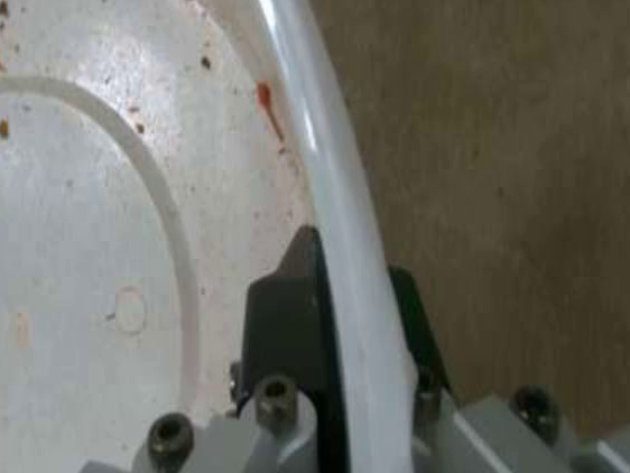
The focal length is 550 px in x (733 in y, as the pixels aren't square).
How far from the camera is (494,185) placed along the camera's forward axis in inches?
26.11

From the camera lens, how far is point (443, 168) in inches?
26.64

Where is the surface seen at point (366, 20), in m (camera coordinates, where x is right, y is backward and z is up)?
(0.061, -0.671, 0.199)

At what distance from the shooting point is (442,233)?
69.0 centimetres

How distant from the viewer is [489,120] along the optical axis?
25.69 inches

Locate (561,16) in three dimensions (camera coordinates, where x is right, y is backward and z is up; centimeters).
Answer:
(26.8, -61.3, 18.2)

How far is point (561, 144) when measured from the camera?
63.5 centimetres

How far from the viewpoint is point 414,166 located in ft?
2.249

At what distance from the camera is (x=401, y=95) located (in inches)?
26.56

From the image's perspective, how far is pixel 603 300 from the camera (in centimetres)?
65.1

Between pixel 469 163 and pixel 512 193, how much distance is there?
5.6cm

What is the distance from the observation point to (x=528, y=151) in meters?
0.646

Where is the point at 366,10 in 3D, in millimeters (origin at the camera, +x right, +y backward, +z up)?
(61, -669, 208)
